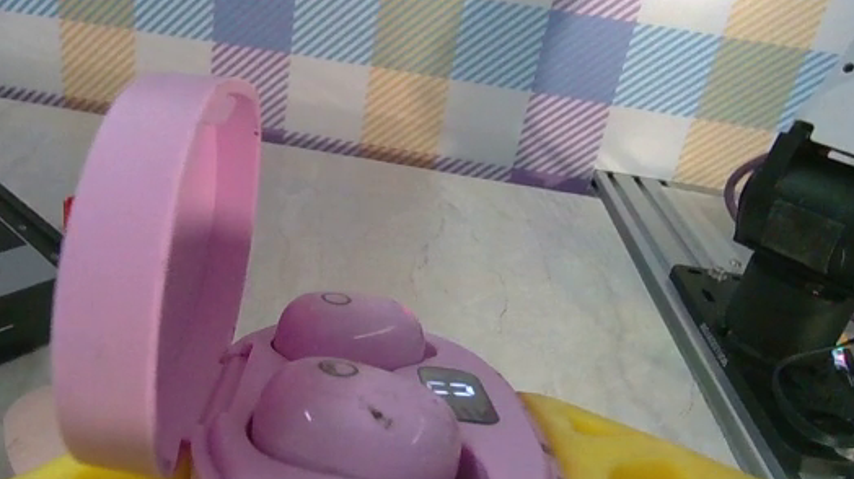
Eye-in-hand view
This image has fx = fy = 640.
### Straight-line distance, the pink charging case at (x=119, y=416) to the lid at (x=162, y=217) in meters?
0.017

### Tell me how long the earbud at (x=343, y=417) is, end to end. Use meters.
0.020

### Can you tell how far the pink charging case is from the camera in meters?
0.051

